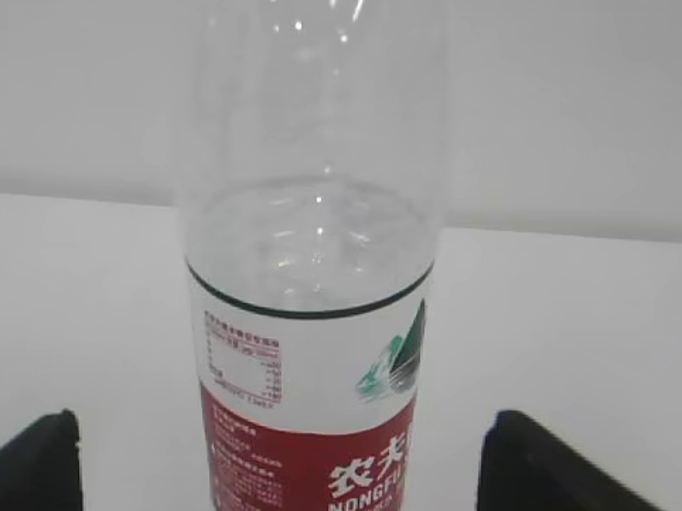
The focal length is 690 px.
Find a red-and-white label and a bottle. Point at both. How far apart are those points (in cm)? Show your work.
Red-and-white label: at (309, 398), depth ≈ 16.2 cm
Bottle: at (311, 133), depth ≈ 41.5 cm
Difference across the image ≈ 12.0 cm
Depth difference = 41.5 − 16.2 = 25.3 cm
Straight-line distance = √(difference across the image² + depth difference²) = √(12.0² + 25.3²) = 28.0 cm
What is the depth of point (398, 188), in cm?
42.6
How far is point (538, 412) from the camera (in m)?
0.297
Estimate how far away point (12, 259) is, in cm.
39.8
